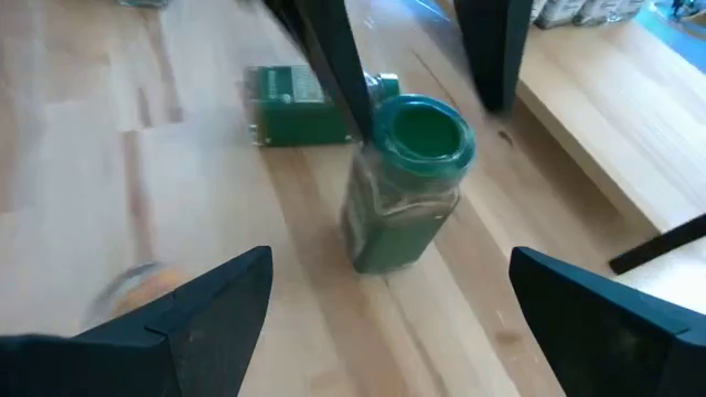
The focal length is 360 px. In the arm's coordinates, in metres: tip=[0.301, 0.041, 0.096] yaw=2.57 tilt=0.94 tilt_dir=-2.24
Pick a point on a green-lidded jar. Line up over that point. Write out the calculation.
Green-lidded jar: at (410, 165)
Where the gripper would land: (352, 339)
Error right in the image ≈ 0.010 m
Error up in the image ≈ 0.041 m
Image right, in the arm's axes = (cos(yaw), sin(yaw)) = (cos(2.57), sin(2.57)) = (-0.841, 0.541)
Image up, in the arm's axes = (-sin(yaw), cos(yaw)) = (-0.541, -0.841)
Move = error right · image right + error up · image up = 0.010 · (-0.841, 0.541) + 0.041 · (-0.541, -0.841) = (-0.031, -0.029) m
Goal = tip + move = (0.301, 0.041) + (-0.031, -0.029) = (0.270, 0.012) m
Length of the move = √((-0.031)² + (-0.029)²) = 0.042 m
Lined up to begin with (within 0.02 m)? 0.042 ≥ 0.02, so no
